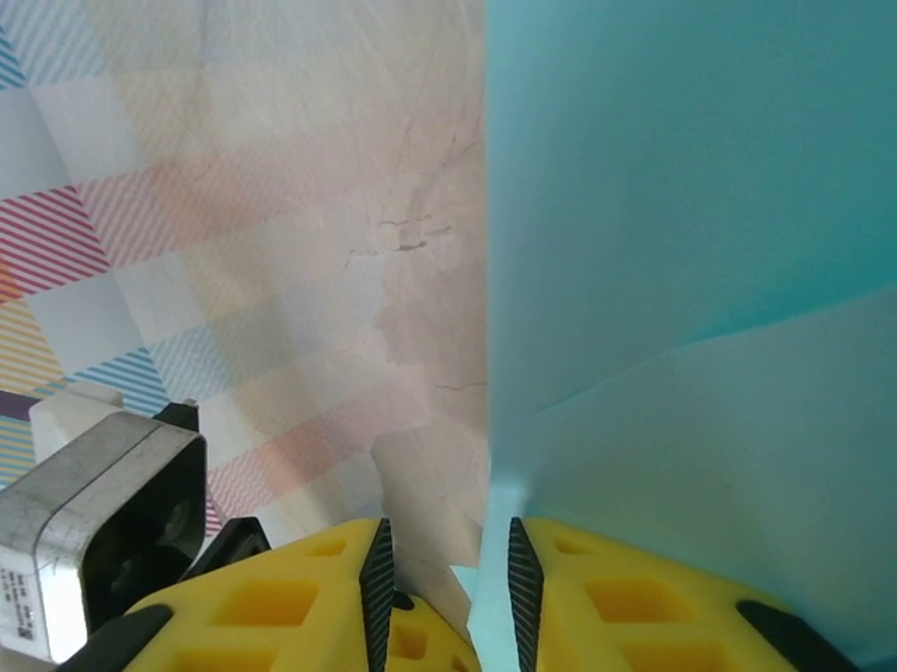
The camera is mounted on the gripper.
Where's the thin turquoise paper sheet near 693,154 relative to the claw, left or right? right
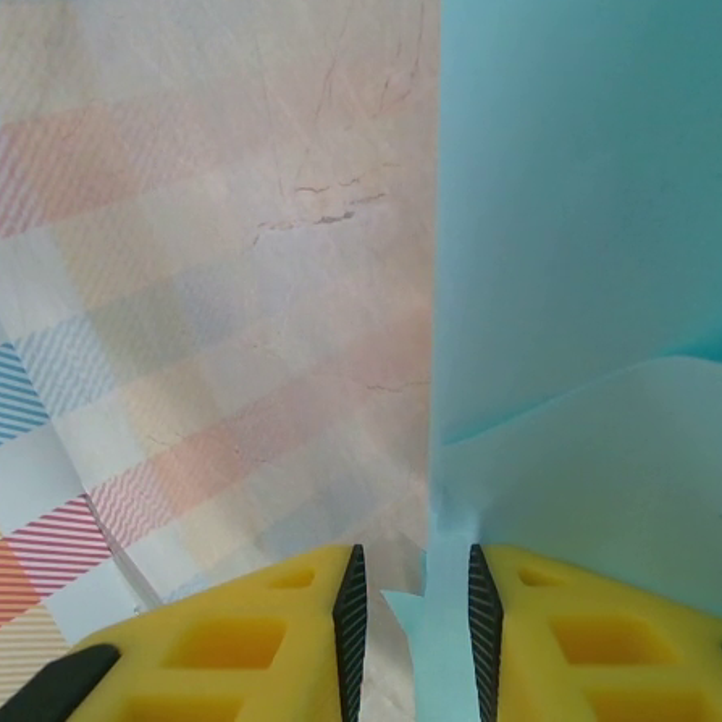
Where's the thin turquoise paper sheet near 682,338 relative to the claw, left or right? right
